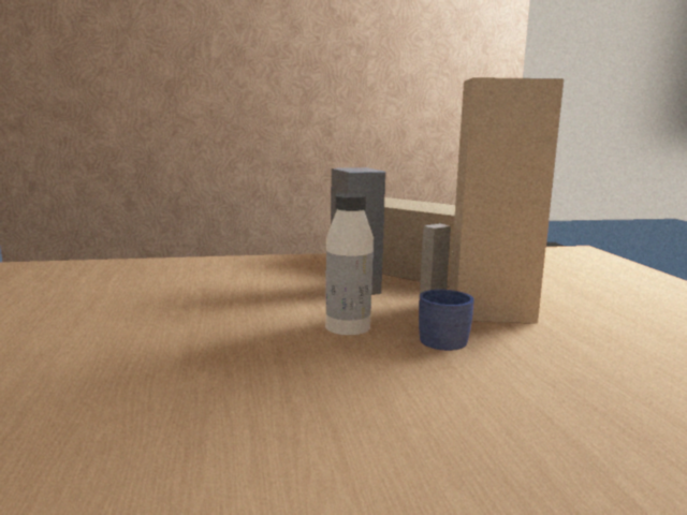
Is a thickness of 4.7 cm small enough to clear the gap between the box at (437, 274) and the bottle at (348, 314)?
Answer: Yep
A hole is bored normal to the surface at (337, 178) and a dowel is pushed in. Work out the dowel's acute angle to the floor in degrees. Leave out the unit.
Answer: 0
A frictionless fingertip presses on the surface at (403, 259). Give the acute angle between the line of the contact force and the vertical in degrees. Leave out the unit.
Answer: 90
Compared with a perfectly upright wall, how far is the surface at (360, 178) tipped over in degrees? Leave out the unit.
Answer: 1
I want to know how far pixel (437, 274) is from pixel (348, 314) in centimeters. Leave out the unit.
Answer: 13.2
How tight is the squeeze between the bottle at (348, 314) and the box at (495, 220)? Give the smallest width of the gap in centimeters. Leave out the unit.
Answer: 9.3
